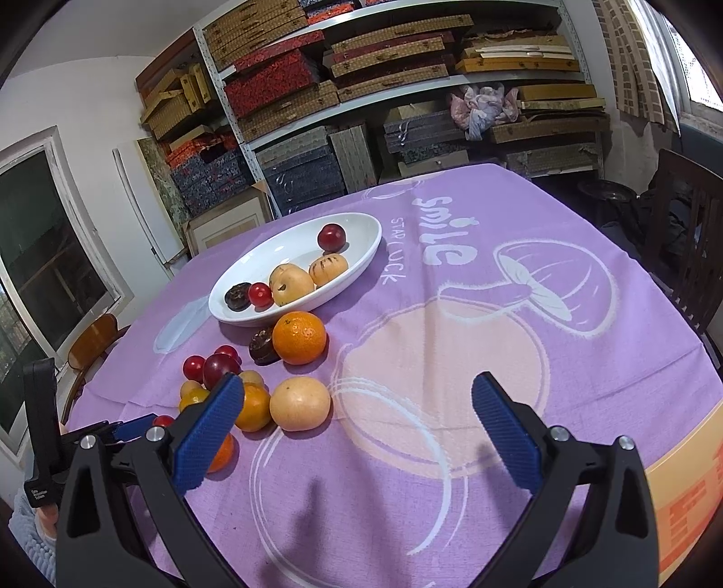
> farther from camera: the point at column 235, row 240 than the point at column 208, row 414? Reply YES or NO.
YES.
> farther from camera: the point at column 301, row 527 than the point at column 574, row 360? Reply YES or NO.
NO.
> farther from camera: the point at column 167, row 380 than the point at column 382, row 327? Reply YES or NO.
YES.
> Report the depth value at the point at column 137, row 273. I need it in cm. Round it. Write numbers in words.
One hundred seventeen centimetres.
> Please determine how far apart the point at column 167, row 380 and the point at column 382, row 327 are. I need it in cm. Round it. Write numbers in words.
Twenty-nine centimetres.
> How far is the point at column 574, row 360 located from the point at column 137, row 273, in cm? Round it. Write numbers in words.
One hundred seventy-two centimetres.
